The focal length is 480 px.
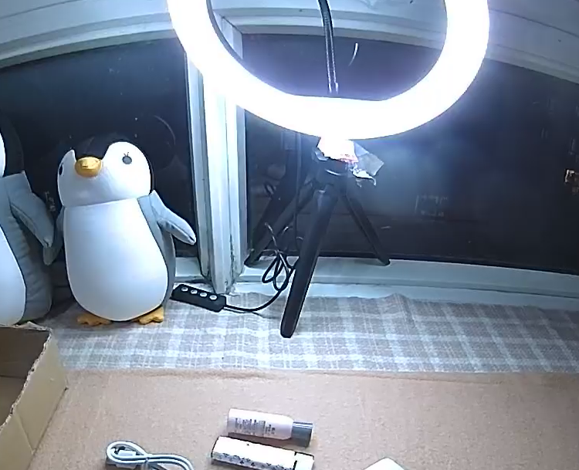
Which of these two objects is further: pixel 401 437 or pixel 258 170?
pixel 258 170

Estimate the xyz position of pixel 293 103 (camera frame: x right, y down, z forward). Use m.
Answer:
(0.006, -0.124, 0.438)

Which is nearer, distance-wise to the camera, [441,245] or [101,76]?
[101,76]

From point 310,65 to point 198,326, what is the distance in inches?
12.61

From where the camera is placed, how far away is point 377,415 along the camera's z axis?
40.3cm

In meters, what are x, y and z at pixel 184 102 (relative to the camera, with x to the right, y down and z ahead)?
(-0.117, -0.162, 0.545)

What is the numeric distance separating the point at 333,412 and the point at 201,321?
19.9 cm

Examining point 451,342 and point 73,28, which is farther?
point 451,342

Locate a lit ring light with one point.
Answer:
(326,1)

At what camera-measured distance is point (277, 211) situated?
0.593 meters

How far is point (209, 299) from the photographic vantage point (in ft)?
1.832

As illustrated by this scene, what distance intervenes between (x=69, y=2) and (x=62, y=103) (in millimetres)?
144

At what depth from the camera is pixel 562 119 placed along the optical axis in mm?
563

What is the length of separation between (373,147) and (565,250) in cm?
34.0

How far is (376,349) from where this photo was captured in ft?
1.640

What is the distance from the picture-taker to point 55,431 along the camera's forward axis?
1.188 feet

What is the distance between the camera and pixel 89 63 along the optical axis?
513 mm

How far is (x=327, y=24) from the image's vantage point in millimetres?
398
